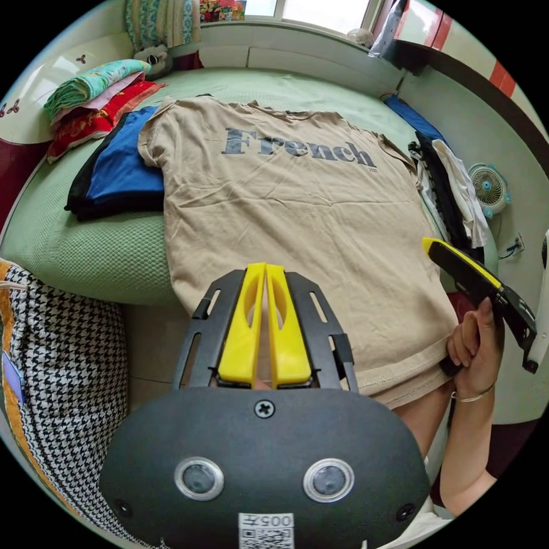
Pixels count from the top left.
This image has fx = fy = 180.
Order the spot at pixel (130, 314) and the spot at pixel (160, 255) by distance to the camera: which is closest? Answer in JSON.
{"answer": "spot at pixel (160, 255)"}
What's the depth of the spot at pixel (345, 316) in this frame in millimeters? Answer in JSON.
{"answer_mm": 199}
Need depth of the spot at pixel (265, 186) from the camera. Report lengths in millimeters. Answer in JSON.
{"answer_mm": 235}
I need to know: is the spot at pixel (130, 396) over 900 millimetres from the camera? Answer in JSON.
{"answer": false}
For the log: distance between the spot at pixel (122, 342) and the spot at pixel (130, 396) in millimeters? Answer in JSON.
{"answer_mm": 206}
